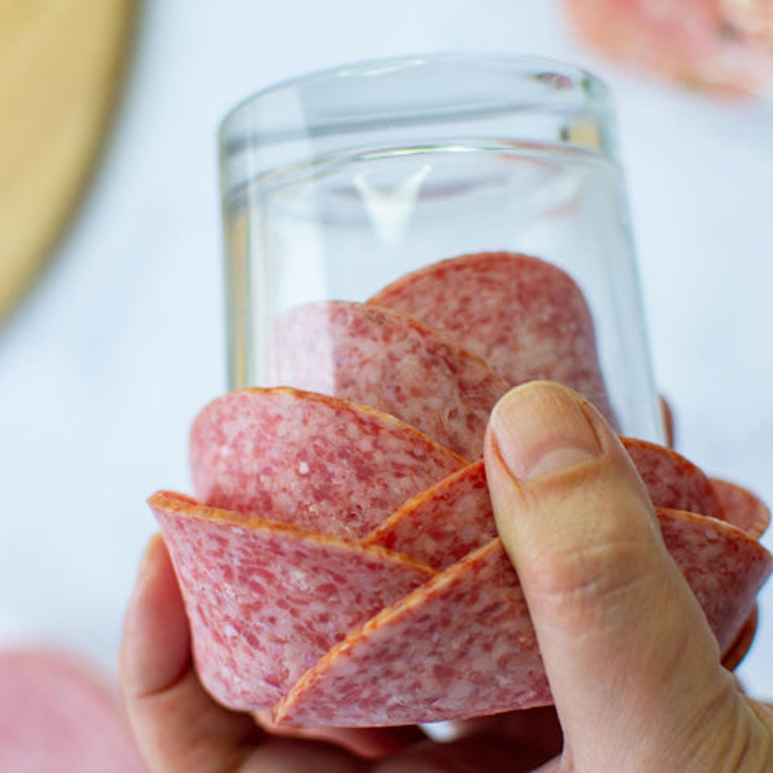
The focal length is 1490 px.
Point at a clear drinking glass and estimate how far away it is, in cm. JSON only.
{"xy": [430, 198], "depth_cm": 24.0}
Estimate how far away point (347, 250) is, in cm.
24.1
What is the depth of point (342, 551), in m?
0.195
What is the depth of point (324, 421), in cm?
20.6
